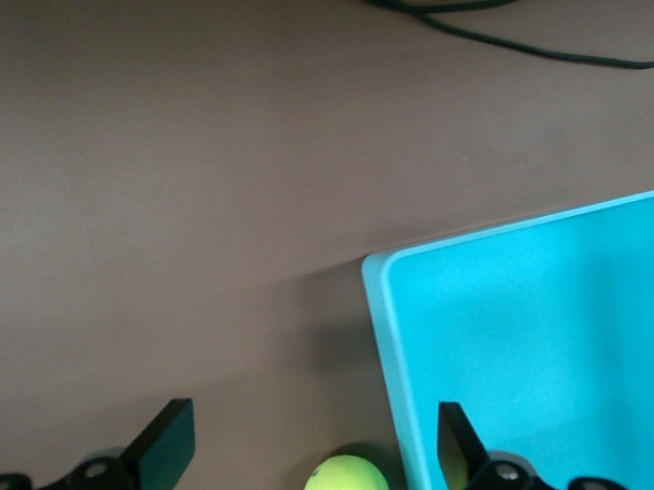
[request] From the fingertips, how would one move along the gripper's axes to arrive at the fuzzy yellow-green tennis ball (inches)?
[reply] Right by 0.5 inches, down by 4.7 inches, forward by 4.8 inches
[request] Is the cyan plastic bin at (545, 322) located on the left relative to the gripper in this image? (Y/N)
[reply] N
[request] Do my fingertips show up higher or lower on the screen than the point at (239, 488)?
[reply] Higher
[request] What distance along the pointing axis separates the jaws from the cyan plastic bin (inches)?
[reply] 7.8 inches
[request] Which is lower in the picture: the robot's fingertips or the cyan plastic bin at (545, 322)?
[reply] The robot's fingertips
